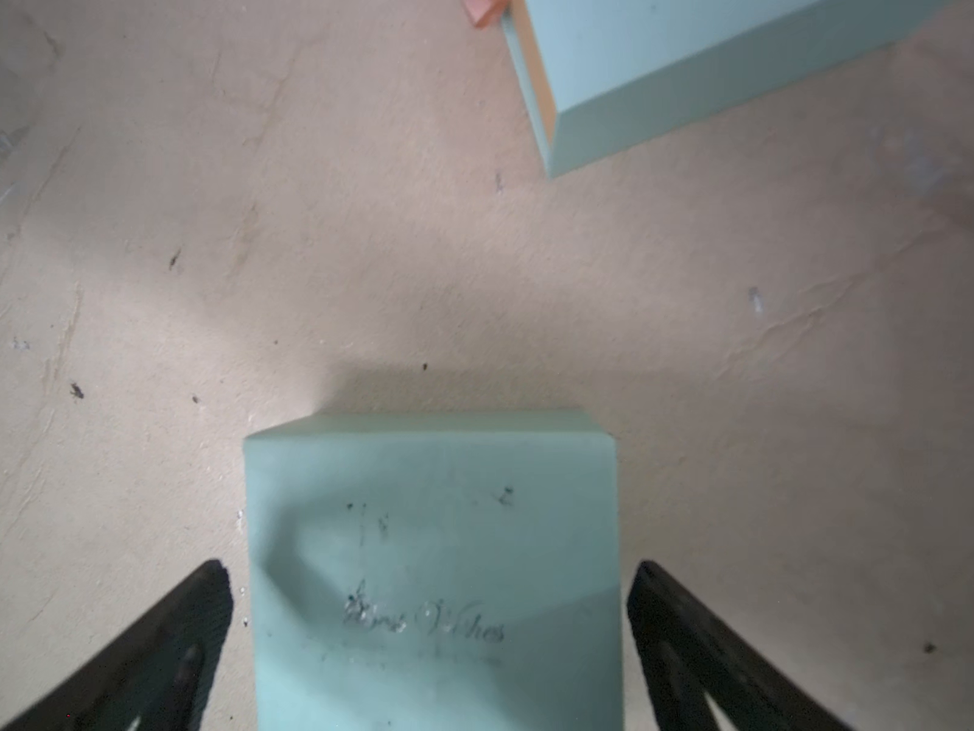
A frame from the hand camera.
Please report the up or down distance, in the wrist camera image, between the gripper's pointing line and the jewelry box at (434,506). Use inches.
0.7 inches up
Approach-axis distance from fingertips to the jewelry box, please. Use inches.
0.4 inches
